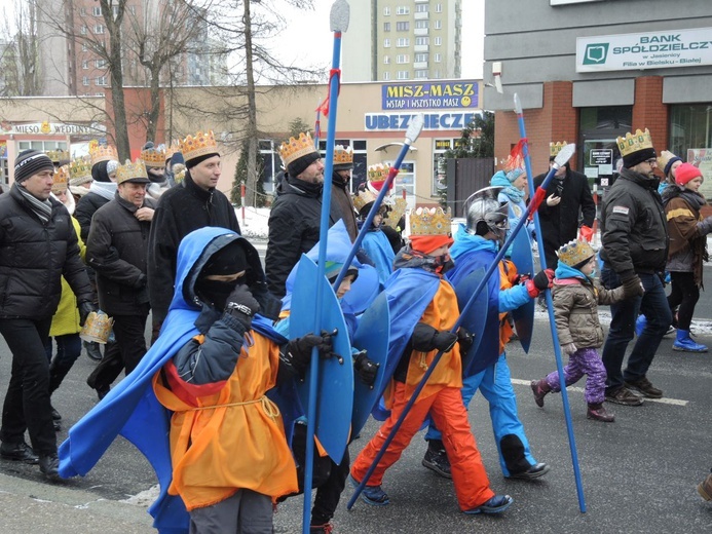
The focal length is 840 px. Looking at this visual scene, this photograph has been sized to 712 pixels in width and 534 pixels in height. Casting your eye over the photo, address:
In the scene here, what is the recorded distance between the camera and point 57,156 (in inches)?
454

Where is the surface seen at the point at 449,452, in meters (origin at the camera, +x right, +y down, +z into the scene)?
(0.47, 0.94, 4.24)

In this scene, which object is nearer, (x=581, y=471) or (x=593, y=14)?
(x=581, y=471)

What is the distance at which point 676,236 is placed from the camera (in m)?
7.81

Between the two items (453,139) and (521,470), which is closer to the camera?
(521,470)

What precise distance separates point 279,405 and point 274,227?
2.12 metres

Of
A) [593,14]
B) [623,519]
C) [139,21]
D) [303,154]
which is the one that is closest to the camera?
[623,519]

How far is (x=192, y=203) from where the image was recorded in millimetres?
4879

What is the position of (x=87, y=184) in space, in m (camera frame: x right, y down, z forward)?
(-2.80, -0.86, 8.77)

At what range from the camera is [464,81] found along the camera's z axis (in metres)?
32.9

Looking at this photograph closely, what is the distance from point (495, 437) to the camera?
15.8 ft

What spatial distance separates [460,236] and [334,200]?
1287 mm

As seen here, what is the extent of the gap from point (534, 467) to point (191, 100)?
31452 mm

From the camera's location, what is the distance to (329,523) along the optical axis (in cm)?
407

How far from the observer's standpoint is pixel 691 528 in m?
4.17

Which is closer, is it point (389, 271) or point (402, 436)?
point (402, 436)

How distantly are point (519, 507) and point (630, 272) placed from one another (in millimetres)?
2361

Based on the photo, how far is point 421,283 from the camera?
425cm

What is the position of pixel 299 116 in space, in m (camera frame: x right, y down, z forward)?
(-2.35, -6.26, 34.88)

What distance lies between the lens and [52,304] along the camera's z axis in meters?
5.09

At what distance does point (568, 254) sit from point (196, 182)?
2683mm

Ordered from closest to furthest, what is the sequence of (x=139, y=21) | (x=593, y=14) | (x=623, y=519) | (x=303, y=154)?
(x=623, y=519), (x=303, y=154), (x=593, y=14), (x=139, y=21)

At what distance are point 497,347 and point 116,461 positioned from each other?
2.48 m
